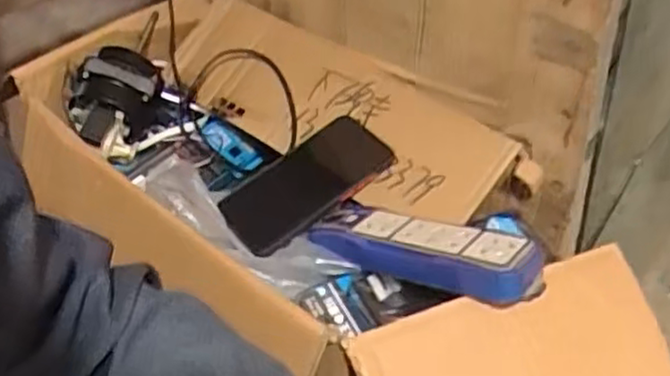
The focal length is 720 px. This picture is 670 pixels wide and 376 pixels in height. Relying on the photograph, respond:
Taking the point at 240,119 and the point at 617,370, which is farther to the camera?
the point at 240,119

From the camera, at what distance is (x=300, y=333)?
528 mm

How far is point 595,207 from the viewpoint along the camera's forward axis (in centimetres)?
69.7

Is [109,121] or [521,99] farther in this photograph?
[109,121]

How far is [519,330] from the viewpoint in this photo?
53.7cm

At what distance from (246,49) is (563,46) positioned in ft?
1.10

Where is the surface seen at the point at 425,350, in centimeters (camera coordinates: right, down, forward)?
(6.6, 11.8, 52.2)

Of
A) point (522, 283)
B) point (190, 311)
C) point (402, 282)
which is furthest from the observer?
point (402, 282)

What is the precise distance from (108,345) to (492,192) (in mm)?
437

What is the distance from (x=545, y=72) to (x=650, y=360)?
242 millimetres

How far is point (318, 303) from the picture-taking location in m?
0.60

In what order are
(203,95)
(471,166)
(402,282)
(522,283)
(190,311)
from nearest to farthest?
(190,311)
(522,283)
(402,282)
(471,166)
(203,95)

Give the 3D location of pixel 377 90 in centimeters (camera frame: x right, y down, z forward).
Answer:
(4.2, -9.5, 70.1)

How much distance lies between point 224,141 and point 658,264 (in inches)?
23.16

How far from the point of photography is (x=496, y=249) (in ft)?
1.78

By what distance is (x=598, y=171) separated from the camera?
2.183 ft

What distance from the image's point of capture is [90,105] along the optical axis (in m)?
0.70

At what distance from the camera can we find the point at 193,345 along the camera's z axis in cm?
36.6

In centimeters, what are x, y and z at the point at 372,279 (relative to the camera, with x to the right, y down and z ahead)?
(3.2, 7.8, 61.1)

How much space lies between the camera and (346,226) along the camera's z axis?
61.5 centimetres

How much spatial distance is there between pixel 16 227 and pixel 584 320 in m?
0.42

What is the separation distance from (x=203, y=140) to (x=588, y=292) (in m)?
0.40
